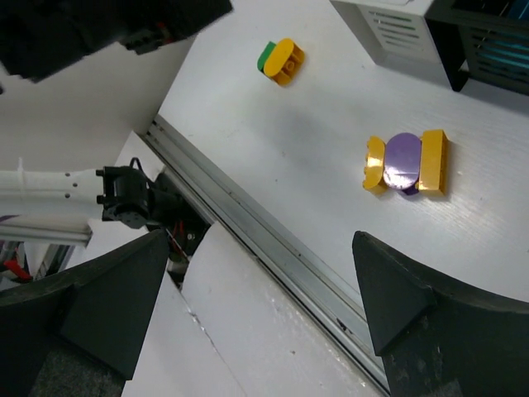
Projected onto the approach axis, the distance from the fingertips to the purple round lego at (402, 148) comes to 180 millimetres.
The sideways correction needed to align the end effector with the purple round lego at (402, 148) is 144 millimetres to the right.
I need to move sideways to line up with the black bin at (483, 33), and the move is 164 millimetres to the right.
From the lens, the black bin at (483, 33) is about 241 millimetres away.
